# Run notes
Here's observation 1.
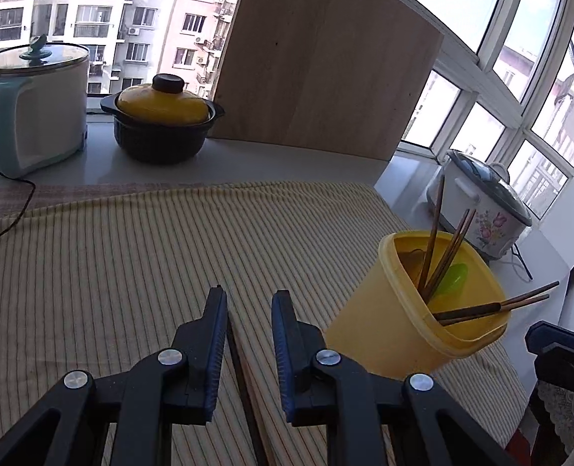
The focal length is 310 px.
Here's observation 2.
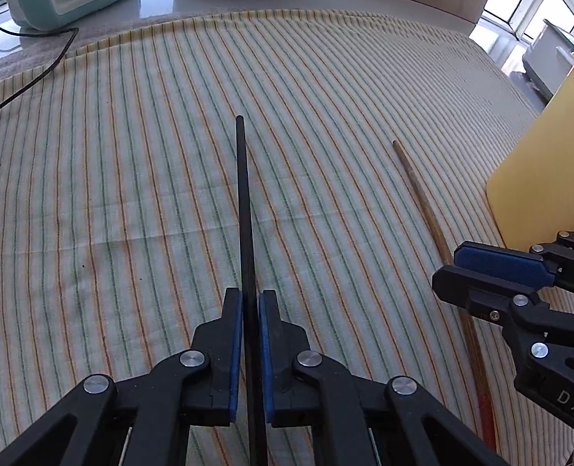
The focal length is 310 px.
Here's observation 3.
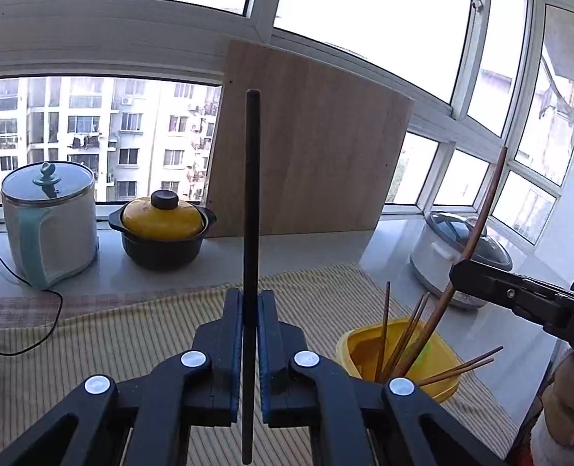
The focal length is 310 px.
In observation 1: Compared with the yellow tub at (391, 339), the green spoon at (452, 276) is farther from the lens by 8 cm.
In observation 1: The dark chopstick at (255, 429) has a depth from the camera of 22 cm.
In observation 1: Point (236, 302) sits 31 cm from the camera.
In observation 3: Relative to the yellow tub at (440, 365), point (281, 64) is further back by 23 cm.
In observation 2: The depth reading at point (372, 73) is 25 cm.
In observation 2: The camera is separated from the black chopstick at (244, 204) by 15 cm.
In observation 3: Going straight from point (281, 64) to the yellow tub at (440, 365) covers 58 cm.
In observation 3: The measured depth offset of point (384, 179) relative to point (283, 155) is 22 cm.
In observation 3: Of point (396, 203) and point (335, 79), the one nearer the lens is point (335, 79).
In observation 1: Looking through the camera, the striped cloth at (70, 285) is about 24 cm away.
